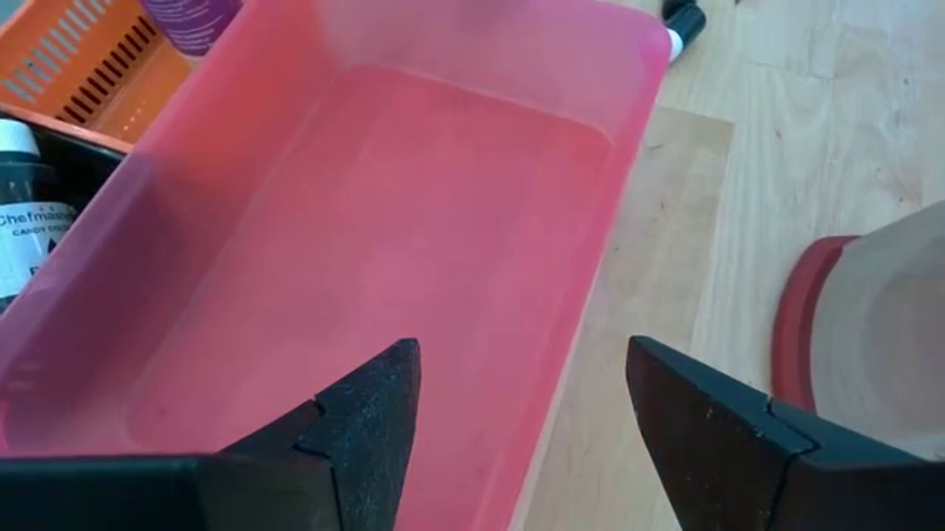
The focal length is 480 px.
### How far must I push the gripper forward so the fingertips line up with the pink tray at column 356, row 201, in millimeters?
That'd be 150mm.

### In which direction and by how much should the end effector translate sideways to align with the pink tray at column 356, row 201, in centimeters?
7.3cm left, approximately.

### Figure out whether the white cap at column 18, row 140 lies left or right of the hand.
left

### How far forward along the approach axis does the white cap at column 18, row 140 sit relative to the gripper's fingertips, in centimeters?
The white cap at column 18, row 140 is 10.9cm ahead.

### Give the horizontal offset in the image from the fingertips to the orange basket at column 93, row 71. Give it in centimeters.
Just about 22.4cm left.

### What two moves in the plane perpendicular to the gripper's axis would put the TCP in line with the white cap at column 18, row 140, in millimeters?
You'd move 204mm left and 39mm up.

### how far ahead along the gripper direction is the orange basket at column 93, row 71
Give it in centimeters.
18.7cm.

